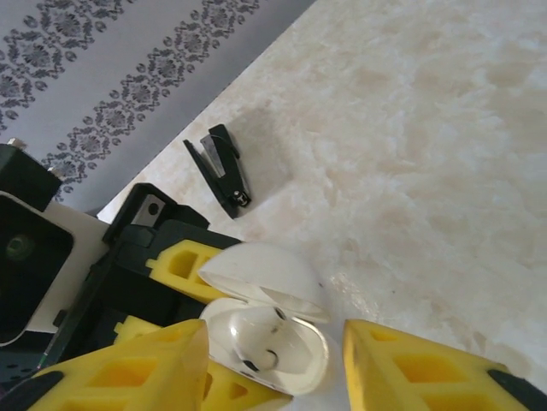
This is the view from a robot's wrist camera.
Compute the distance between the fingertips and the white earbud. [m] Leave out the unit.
0.012
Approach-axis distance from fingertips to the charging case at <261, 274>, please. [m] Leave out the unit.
0.011
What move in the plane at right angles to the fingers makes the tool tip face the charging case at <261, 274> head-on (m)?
left by 0.004, up by 0.013
